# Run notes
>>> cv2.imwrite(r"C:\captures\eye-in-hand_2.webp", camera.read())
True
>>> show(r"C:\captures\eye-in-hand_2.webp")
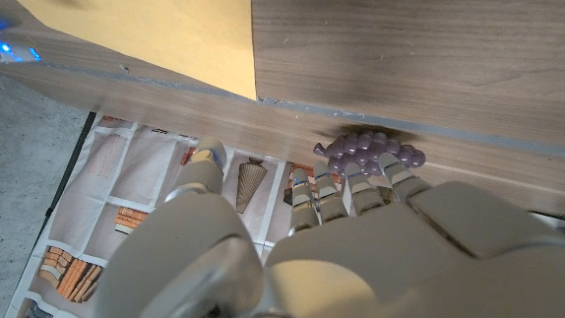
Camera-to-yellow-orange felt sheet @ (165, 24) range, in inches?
8.9

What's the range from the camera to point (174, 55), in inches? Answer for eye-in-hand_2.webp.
10.7

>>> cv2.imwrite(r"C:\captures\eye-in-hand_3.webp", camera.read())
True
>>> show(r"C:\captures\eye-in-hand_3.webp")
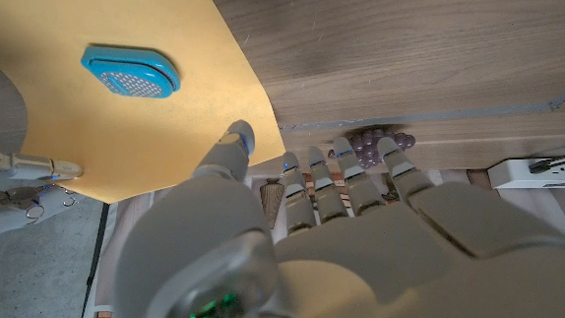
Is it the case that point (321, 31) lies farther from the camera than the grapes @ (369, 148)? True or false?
False

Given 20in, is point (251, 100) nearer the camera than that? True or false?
True

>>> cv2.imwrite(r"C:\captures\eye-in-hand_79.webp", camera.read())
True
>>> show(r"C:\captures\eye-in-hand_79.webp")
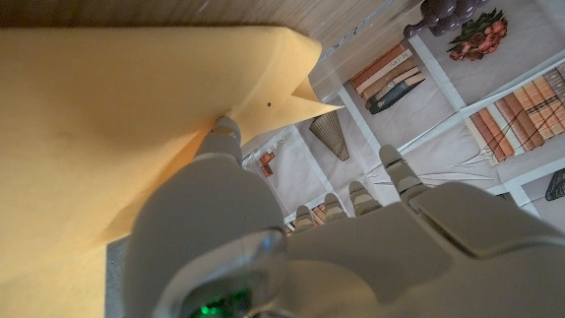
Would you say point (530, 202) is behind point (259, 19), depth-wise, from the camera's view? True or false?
True

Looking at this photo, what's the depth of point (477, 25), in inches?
16.7

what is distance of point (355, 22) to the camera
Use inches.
8.0

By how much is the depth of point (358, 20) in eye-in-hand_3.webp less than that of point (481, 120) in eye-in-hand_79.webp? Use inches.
9.8

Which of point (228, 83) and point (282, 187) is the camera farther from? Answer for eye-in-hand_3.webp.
point (282, 187)

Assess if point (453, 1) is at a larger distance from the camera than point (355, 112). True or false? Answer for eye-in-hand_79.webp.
False

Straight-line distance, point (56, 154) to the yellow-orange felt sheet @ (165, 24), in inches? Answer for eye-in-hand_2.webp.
34.6

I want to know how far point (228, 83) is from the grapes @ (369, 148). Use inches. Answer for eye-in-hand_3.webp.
8.8

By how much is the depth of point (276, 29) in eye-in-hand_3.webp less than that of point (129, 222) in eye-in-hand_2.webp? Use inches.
15.7

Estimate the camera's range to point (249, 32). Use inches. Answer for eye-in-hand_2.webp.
7.7

